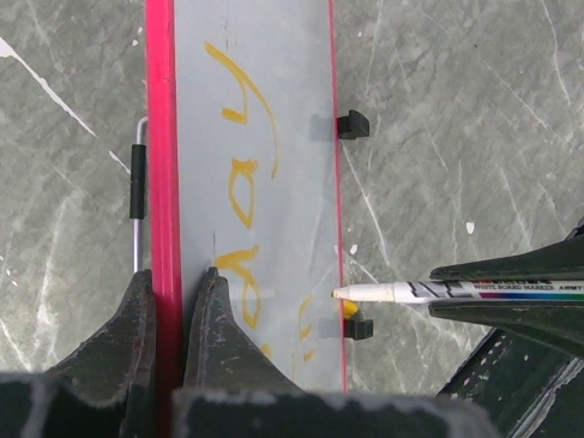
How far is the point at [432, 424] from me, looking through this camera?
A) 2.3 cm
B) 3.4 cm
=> B
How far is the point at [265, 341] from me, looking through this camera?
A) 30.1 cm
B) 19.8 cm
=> B
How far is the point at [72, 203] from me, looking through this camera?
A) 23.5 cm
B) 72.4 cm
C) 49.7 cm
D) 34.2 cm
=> D
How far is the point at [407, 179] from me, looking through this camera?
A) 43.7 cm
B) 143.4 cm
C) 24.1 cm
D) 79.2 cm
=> A
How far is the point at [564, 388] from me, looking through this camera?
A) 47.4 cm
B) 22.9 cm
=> A
